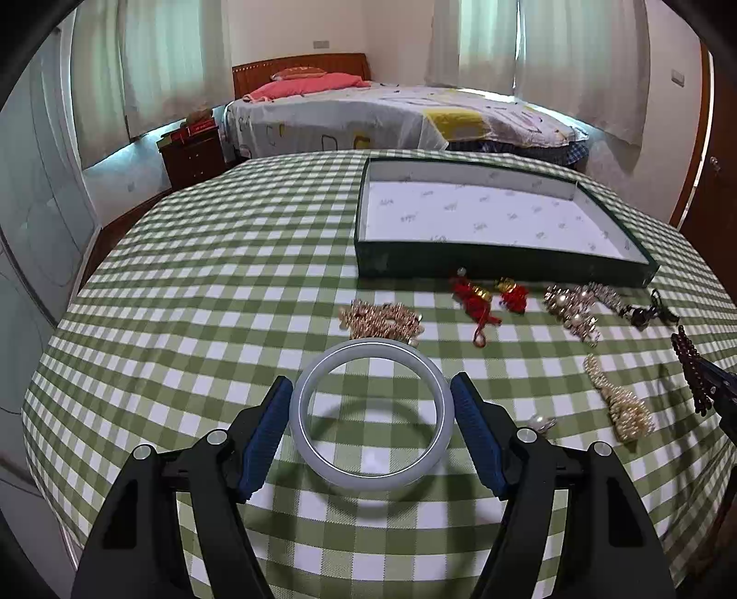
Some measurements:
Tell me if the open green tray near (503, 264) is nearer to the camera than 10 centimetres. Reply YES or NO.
NO.
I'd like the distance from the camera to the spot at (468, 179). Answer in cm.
34.9 centimetres or so.
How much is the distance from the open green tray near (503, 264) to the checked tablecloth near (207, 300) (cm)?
Approximately 24.4 centimetres.
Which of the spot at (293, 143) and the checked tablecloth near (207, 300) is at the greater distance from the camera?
The spot at (293, 143) is further.
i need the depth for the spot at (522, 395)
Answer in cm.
The depth is 14.9 centimetres.
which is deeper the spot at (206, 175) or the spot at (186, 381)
The spot at (206, 175) is the farther one.
